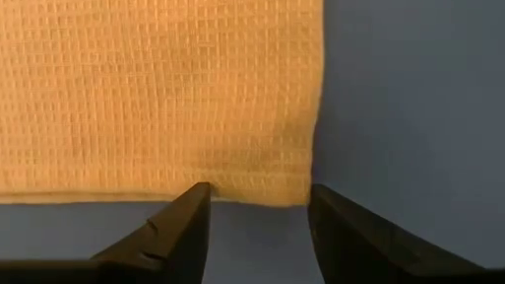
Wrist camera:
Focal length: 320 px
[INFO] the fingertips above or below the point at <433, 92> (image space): below
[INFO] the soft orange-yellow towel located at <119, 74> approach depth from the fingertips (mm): 25
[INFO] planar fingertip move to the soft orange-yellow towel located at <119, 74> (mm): left 53, up 36
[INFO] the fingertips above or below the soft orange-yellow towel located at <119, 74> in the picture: below
